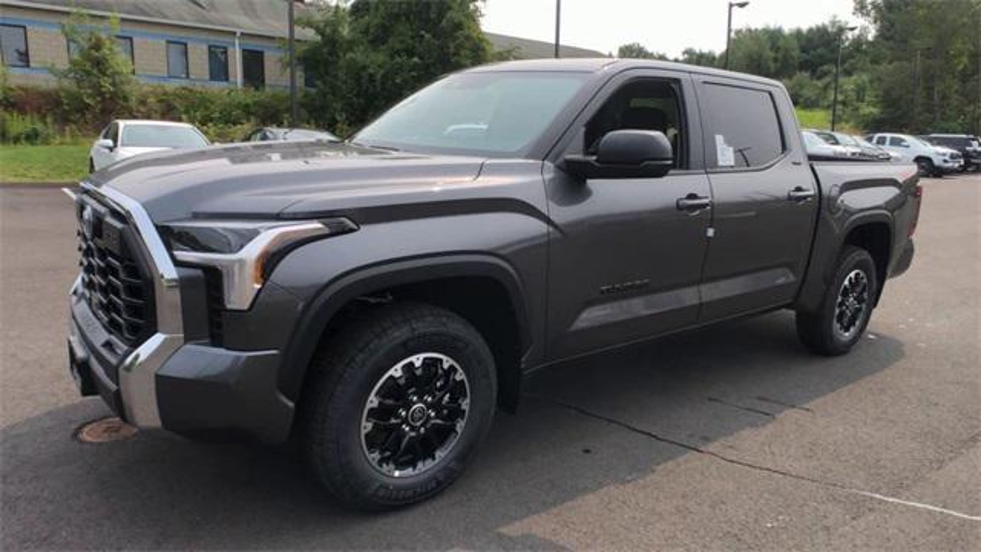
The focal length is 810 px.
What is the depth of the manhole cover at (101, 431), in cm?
399.8
